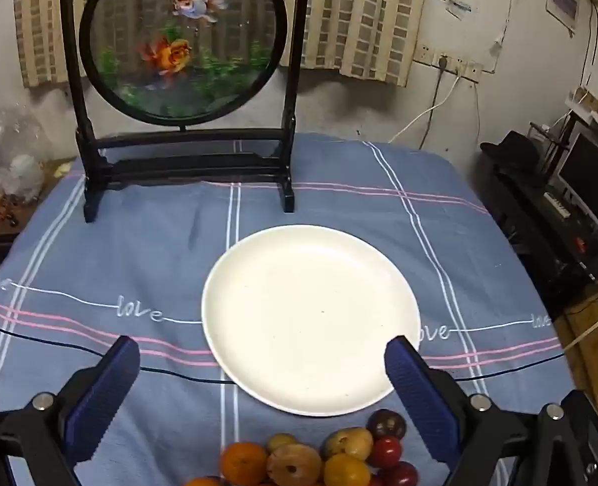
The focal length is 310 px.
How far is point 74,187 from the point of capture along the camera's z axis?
453 mm

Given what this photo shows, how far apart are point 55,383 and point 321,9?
1084mm

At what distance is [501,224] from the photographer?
4.384 ft

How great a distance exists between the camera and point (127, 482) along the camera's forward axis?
0.608 ft

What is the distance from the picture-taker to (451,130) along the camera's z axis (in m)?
1.159

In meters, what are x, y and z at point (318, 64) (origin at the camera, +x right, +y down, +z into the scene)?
(0.081, -0.597, 0.906)

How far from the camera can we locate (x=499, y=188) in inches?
42.67

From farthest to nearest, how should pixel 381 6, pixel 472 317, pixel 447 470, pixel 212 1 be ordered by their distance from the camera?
pixel 381 6 → pixel 472 317 → pixel 212 1 → pixel 447 470

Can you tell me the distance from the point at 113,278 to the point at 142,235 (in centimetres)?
8.8

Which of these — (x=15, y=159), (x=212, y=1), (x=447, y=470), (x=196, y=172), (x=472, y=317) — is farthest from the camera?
(x=15, y=159)

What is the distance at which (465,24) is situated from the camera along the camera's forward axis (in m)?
0.840

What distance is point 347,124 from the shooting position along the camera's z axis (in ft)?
3.763

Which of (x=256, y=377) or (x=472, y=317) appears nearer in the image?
(x=256, y=377)

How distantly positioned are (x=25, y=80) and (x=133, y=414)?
128.6 centimetres

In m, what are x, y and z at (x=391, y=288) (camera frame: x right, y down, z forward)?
(0.121, 0.058, 0.384)

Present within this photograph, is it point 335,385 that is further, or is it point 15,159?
point 15,159

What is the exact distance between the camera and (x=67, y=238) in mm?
375

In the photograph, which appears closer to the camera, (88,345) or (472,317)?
(88,345)

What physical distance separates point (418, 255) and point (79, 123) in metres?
0.574

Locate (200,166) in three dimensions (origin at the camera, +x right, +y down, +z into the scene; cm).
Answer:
(-16.4, -13.2, 48.9)

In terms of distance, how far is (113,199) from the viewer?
1.502 feet

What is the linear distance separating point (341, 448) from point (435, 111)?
125.1 cm

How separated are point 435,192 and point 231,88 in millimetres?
433
